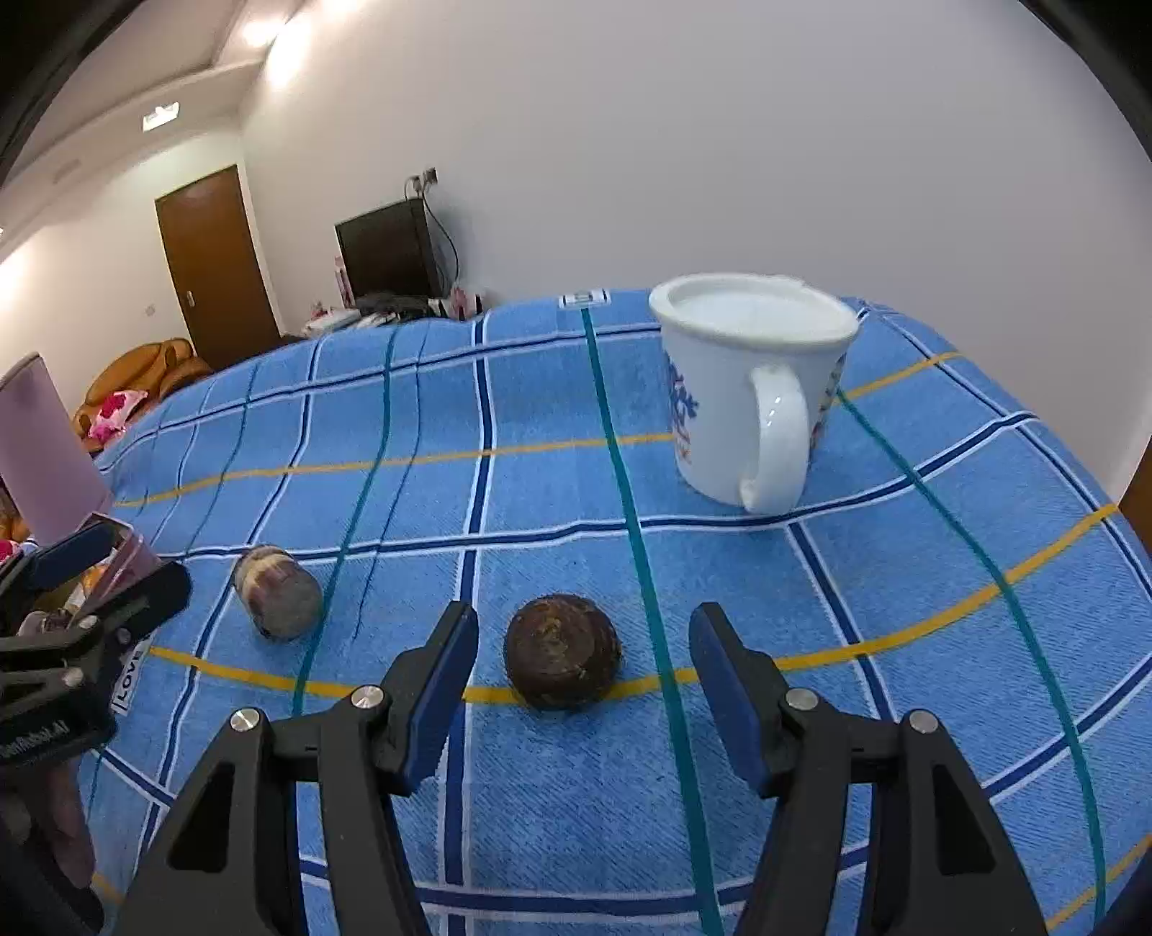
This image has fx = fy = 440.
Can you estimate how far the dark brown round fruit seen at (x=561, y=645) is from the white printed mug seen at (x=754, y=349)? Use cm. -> 12.7 cm.
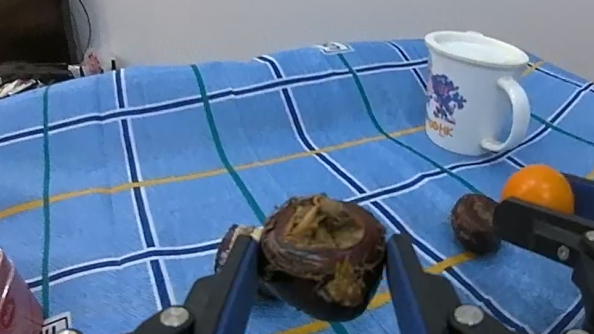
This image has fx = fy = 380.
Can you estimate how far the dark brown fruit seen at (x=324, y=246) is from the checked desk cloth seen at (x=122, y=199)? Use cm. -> 20.3 cm.
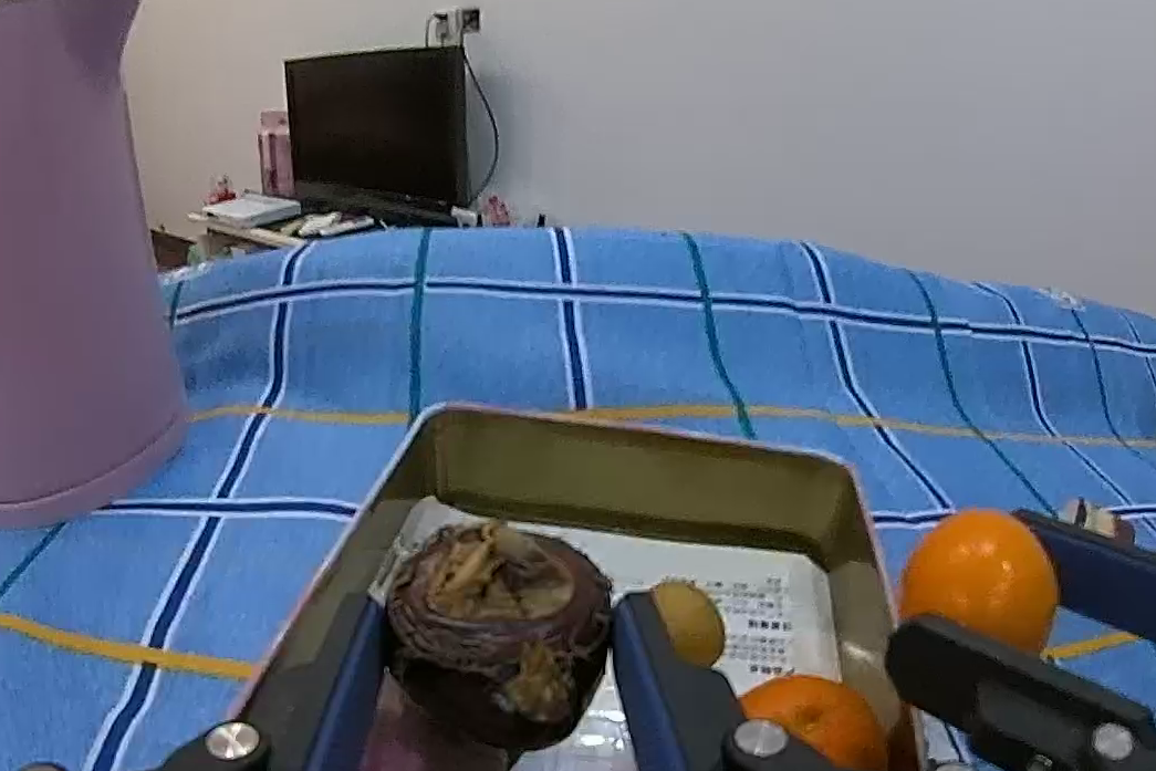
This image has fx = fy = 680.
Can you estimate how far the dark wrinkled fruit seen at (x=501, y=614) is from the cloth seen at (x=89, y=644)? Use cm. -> 16.2 cm.
